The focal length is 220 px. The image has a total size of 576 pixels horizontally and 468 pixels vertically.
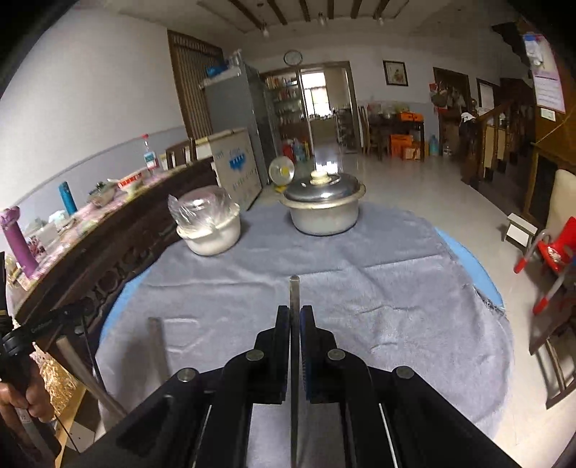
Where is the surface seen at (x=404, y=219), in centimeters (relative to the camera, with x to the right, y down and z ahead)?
(30.8, -9.4, 54.6)

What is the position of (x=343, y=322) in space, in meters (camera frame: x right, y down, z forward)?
(0.081, 0.107, 0.329)

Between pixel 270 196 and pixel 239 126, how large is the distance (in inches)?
43.21

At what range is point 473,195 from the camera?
6.322 ft

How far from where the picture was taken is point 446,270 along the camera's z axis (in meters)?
0.36

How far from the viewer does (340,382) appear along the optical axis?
0.224 ft

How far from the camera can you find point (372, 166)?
3.11 m

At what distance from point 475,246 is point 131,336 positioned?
1.95 m

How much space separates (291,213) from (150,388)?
50.0 centimetres

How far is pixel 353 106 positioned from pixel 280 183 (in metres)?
2.71

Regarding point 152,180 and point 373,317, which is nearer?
point 373,317

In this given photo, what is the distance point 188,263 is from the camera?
0.55 m

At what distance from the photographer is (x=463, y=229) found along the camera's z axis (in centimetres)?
143.5

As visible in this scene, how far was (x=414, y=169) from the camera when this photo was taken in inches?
111.10

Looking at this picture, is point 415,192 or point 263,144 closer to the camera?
point 415,192

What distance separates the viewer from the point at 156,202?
2.031ft

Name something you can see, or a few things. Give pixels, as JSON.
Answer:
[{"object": "red chair", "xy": [554, 248]}]

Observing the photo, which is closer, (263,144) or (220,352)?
(220,352)
